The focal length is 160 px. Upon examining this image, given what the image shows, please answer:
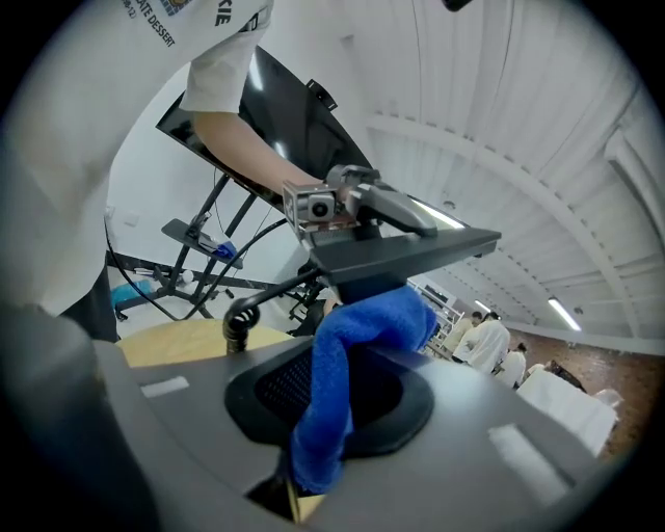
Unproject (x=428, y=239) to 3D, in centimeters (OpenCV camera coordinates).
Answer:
(7.0, -1.7, 10.5)

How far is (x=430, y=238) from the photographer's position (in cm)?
10.8

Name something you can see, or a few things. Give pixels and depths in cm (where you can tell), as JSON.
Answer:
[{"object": "coiled cord", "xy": [240, 318]}, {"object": "cloth", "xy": [330, 376], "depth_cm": 7.8}, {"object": "handset", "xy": [400, 256]}]

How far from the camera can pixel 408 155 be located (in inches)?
81.48

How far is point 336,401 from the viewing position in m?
0.077

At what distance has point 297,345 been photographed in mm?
79

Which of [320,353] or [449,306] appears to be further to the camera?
[449,306]

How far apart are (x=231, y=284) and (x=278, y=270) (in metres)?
0.679

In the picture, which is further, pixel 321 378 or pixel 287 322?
pixel 287 322

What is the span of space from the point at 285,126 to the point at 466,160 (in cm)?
218.6

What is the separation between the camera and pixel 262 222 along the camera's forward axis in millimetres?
1655

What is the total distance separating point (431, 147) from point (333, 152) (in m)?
1.754

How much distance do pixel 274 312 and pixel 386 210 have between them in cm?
204.2

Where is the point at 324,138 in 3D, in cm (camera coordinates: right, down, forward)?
(-5.7, -79.4, 85.8)

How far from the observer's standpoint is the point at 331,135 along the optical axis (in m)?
0.869

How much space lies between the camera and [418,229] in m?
0.116

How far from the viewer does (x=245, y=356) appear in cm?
6.3

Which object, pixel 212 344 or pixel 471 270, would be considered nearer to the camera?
pixel 212 344
